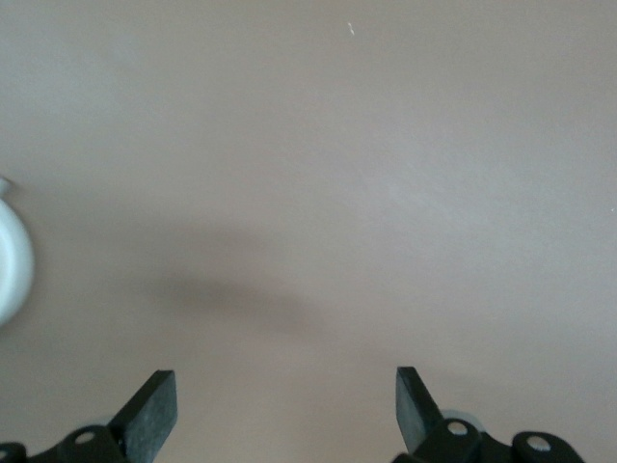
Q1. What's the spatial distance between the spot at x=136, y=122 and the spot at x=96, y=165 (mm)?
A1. 56 millimeters.

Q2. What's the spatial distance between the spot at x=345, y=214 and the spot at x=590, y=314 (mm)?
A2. 284 millimeters.

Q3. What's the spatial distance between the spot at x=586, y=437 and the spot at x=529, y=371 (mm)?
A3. 102 millimeters.

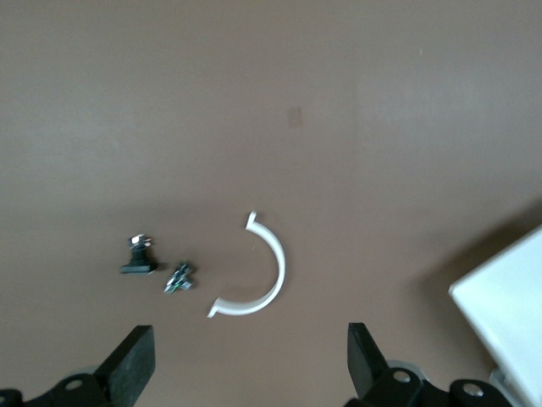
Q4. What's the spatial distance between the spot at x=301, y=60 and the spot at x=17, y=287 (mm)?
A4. 623 millimeters.

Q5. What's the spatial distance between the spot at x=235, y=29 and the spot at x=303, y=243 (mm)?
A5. 352 millimeters.

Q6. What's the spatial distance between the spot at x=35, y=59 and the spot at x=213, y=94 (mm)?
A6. 287 millimeters.

